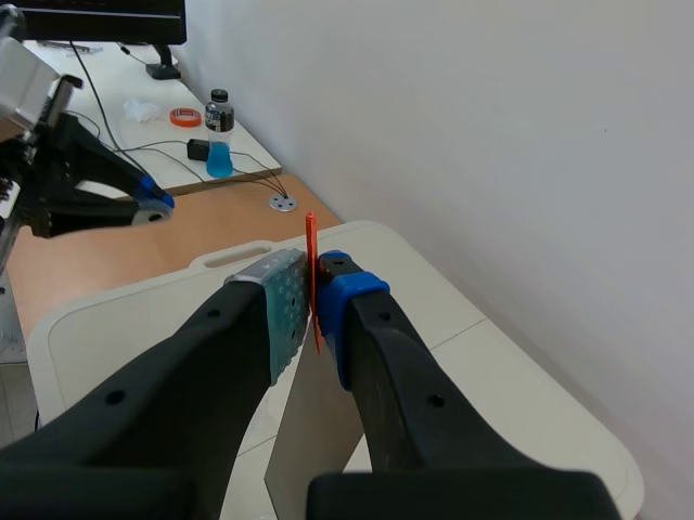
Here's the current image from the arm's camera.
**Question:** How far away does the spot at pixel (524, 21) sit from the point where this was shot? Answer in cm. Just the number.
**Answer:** 59.8

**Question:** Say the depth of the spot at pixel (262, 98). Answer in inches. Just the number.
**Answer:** 48.8

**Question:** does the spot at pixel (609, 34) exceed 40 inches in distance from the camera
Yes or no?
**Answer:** no

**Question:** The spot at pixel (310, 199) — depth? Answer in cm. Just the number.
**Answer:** 114.0

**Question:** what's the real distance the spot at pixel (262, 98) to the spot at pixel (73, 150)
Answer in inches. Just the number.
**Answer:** 41.3

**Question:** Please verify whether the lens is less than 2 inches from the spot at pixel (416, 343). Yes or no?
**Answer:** no

